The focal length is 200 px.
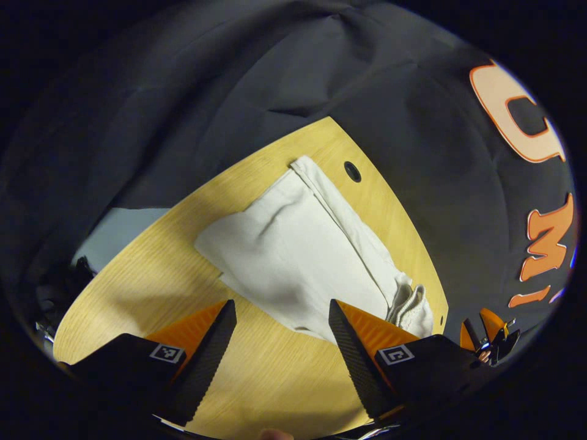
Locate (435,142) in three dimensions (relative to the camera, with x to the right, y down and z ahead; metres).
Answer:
(0.399, -0.246, 0.398)

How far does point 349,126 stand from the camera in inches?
19.53

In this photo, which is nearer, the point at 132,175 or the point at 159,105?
the point at 159,105

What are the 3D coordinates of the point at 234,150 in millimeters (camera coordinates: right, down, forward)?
(-172, -234, 526)

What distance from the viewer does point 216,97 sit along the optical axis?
0.336 m

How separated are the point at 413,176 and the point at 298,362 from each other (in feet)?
2.014

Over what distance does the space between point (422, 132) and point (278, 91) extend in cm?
40.0

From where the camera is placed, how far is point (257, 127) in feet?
1.511

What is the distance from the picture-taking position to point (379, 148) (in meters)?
0.516

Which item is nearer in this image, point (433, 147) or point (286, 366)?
point (286, 366)

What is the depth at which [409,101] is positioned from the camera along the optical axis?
0.358 metres

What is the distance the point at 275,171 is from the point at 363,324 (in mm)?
247

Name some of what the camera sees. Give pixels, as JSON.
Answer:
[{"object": "light wooden worktop", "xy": [259, 379]}]

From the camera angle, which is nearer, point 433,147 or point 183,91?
point 183,91

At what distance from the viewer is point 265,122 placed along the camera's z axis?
44.9cm

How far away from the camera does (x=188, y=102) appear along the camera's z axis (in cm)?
30.5

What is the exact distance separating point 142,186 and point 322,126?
23.33 inches

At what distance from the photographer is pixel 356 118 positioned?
0.471 metres
